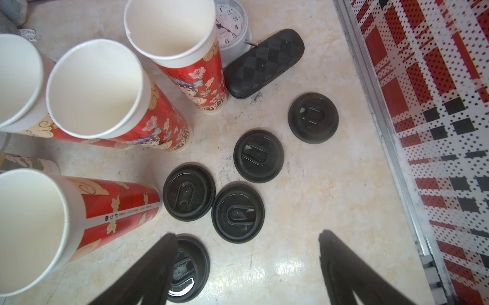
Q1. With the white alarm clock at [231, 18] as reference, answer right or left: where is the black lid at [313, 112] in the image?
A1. right

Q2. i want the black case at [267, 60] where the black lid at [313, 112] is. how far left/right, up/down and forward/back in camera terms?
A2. right: 8.1 centimeters, down: 8.5 centimeters and forward: 0.1 centimeters

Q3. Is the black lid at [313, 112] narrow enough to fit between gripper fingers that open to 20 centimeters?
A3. yes

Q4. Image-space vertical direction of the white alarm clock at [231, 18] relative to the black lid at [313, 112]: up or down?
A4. up

